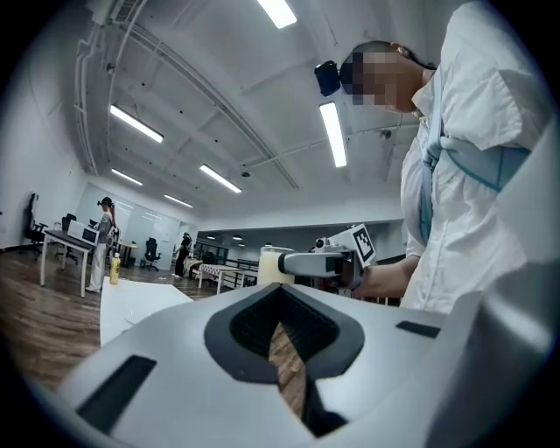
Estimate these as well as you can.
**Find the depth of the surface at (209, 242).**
220.8in

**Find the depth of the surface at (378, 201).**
101.2in

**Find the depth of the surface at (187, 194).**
204.4in

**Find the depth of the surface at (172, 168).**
138.9in

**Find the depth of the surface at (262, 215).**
163.1in

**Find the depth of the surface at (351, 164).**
98.5in

